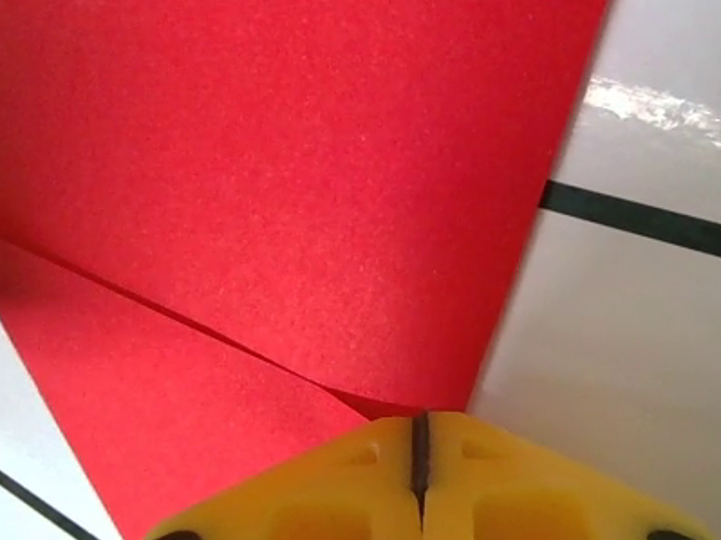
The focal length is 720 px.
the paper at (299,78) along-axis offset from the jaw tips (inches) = 1.6
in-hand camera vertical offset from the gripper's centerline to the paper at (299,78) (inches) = 1.5 up
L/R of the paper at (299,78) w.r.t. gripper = left
